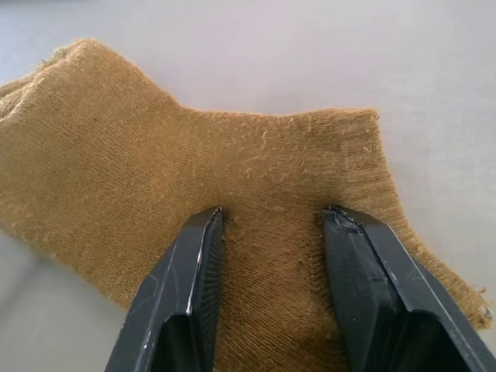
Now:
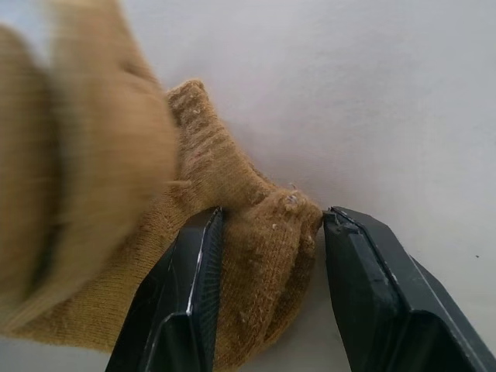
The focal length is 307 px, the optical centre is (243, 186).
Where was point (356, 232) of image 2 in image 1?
on the gripper
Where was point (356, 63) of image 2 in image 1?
[443, 114]
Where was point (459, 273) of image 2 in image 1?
out of view
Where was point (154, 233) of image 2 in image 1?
[244, 295]
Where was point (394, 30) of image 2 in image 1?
[478, 83]
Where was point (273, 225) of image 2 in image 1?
moved
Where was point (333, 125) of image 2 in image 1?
[429, 180]
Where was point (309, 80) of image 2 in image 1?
[394, 126]
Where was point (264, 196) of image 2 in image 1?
moved
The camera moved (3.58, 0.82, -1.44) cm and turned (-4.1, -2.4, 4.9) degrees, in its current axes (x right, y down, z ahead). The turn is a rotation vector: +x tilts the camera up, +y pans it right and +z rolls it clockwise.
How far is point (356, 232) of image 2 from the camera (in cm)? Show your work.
Same point in image 1: it moves with the camera, so can't triangulate
Estimated depth ~ 7.4 cm
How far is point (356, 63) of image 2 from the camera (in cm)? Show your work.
Same point in image 1: (443, 114)
Lens distortion: small
Corrected for the turn = (443, 114) rotated by (4.1, 2.4, -4.9) degrees = (458, 70)
Shift in x = 458 - 356 = 102 px
Pixels from centre = 458 - 243 = 215 px
Depth = (focal length * move right - pixels from centre * move ahead) / shift = (307 * 3.58 - 215 * (-1.44)) / 102 = (1099.06 - (-309.6)) / 102 = 1408.66 / 102 = 13.8 cm
